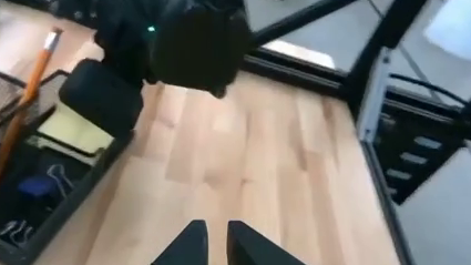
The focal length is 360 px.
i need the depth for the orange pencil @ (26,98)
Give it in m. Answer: 0.288 meters
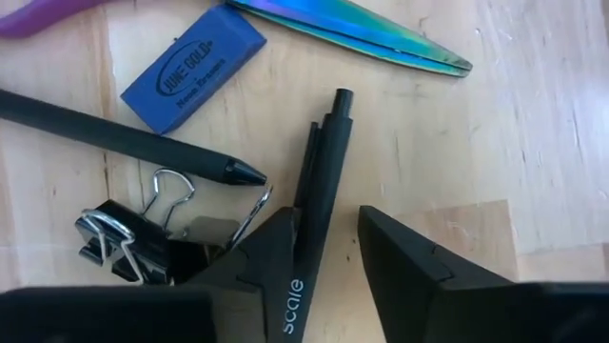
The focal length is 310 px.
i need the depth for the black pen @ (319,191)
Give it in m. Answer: 0.082 meters
